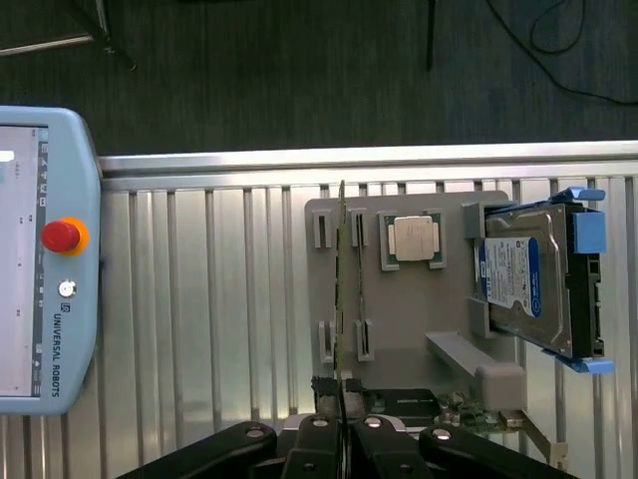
Q1. From the camera's point of view, is the teach pendant at [49, 299] or the hard drive at [533, 285] farther away?
A1. teach pendant

Q2. From the camera's point of view, is pixel [269, 174] or pixel [451, 98] farther away?
A2. pixel [451, 98]

Q3. From the camera's point of view, is pixel [114, 268] or pixel [532, 53] farther away?
A3. pixel [532, 53]

